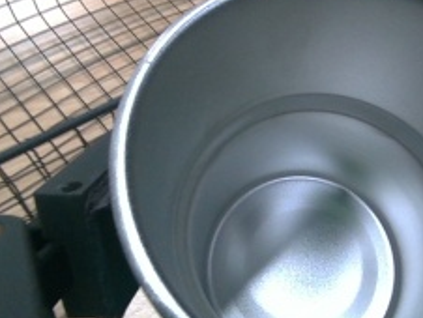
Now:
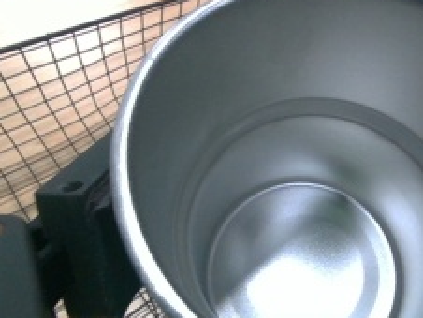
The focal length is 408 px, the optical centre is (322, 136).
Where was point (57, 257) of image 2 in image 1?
on the gripper
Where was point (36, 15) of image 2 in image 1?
out of view
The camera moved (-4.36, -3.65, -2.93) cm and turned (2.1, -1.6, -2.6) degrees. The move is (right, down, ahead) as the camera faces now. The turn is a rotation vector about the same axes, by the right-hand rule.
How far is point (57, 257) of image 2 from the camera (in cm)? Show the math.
Same point in image 1: it moves with the camera, so can't triangulate
Estimated depth ~ 6.4 cm
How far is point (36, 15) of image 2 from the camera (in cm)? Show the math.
Same point in image 1: out of view, so can't triangulate
Estimated depth ~ 33.0 cm
